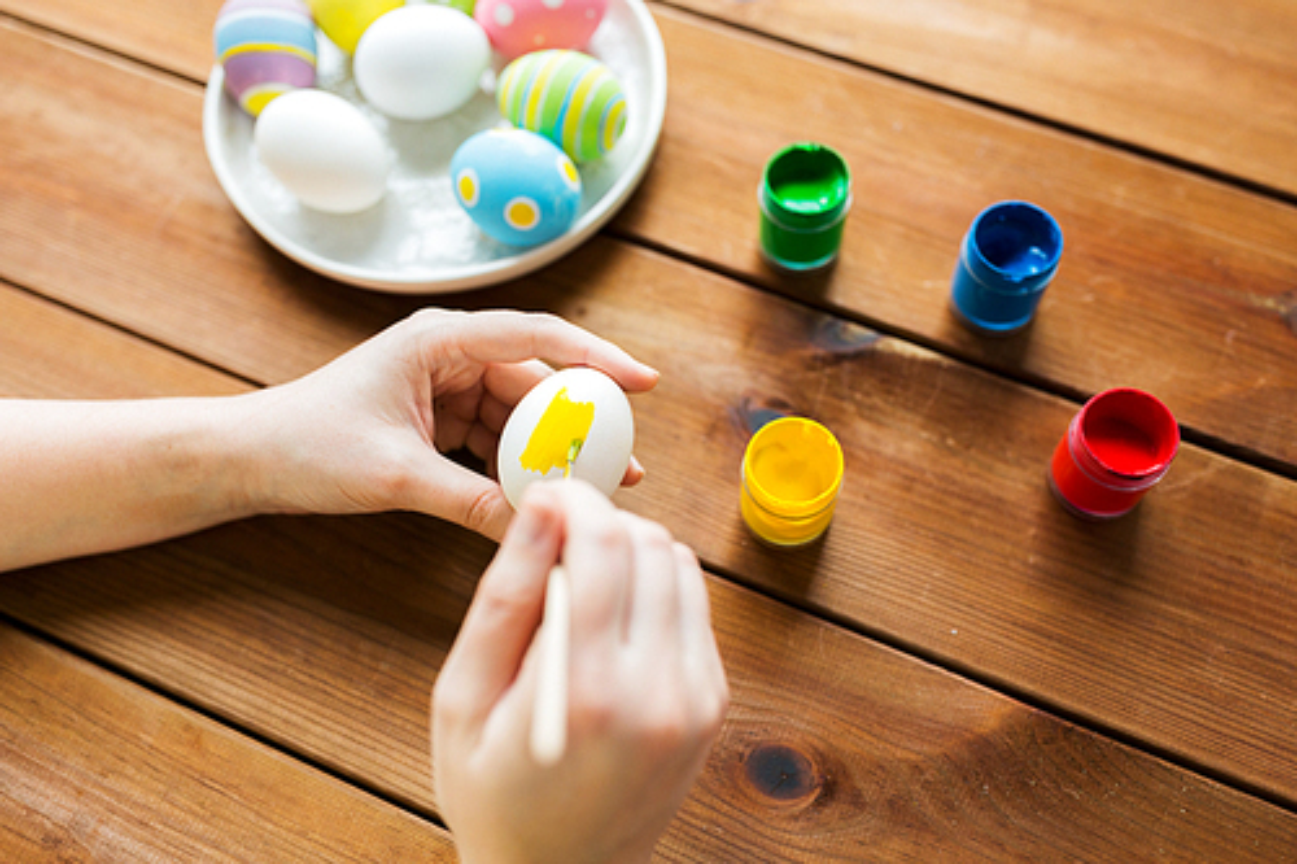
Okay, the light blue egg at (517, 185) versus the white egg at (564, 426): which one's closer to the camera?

The white egg is closer to the camera.

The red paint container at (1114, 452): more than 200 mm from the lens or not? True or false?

true

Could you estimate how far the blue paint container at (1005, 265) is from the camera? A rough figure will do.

It's roughly 48 cm from the lens.

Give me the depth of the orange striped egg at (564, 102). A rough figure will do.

Roughly 47 cm.

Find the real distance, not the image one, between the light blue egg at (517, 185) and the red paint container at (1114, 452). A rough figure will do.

24 cm or so.

